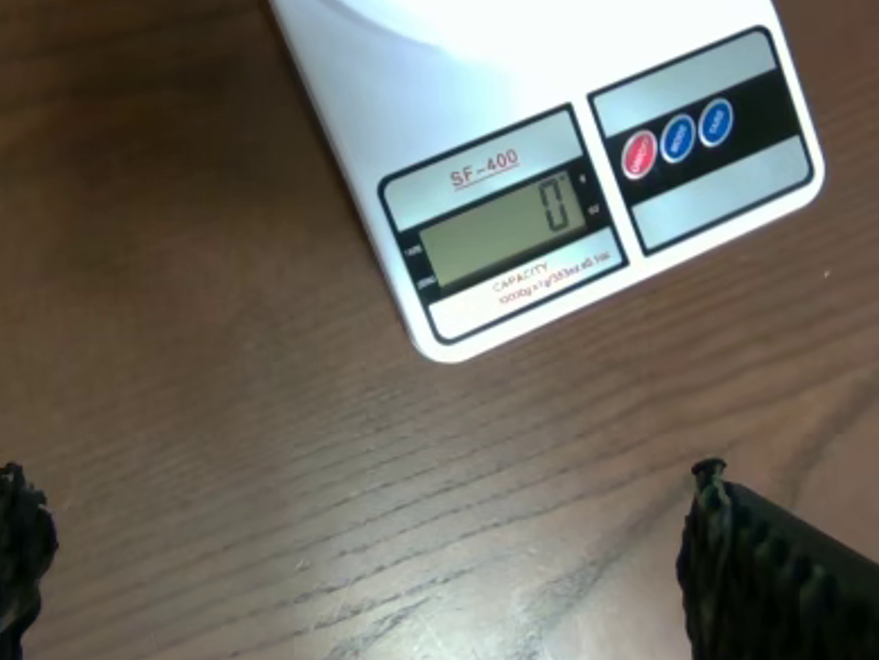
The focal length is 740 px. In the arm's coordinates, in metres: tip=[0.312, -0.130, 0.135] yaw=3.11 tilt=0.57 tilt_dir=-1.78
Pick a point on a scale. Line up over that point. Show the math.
Scale: at (559, 93)
Where the gripper would land: (316, 413)
Error right in the picture ≈ 0.072 m
Error up in the picture ≈ 0.100 m
Picture right, in the arm's axes = (cos(yaw), sin(yaw)) = (cos(3.11), sin(3.11)) = (-1.000, 0.032)
Picture up, in the arm's axes = (-sin(yaw), cos(yaw)) = (-0.032, -1.000)
Move = error right × picture right + error up × picture up = 0.072 × (-1.000, 0.032) + 0.100 × (-0.032, -1.000) = (-0.075, -0.098) m
Goal = tip + move = (0.312, -0.130) + (-0.075, -0.098) = (0.237, -0.228) m
Length of the move = √((-0.075)² + (-0.098)²) = 0.123 m
Already lined up (within 0.02 m)? 0.123 ≥ 0.02, so no
